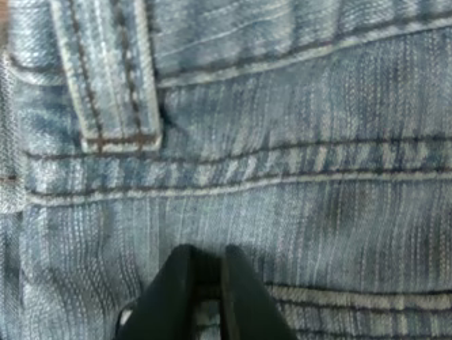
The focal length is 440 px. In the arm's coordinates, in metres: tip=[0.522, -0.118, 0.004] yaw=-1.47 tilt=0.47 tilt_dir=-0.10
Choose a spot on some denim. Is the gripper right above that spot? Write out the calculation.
Denim: at (307, 70)
Going straight down, the gripper lands at: (204, 267)
Gap right in the image ≈ 0.023 m
Gap up in the image ≈ 0.043 m
Image right, in the arm's axes = (cos(yaw), sin(yaw)) = (cos(-1.47), sin(-1.47)) = (0.101, -0.995)
Image up, in the arm's axes = (-sin(yaw), cos(yaw)) = (0.995, 0.101)
Move = gap right × image right + gap up × image up = 0.023 × (0.101, -0.995) + 0.043 × (0.995, 0.101) = (0.045, -0.019) m
Goal = tip + move = (0.522, -0.118) + (0.045, -0.019) = (0.567, -0.137) m
Length of the move = √(0.045² + (-0.019)²) = 0.049 m
Lined up (within 0.02 m)? 0.049 ≥ 0.02, so no
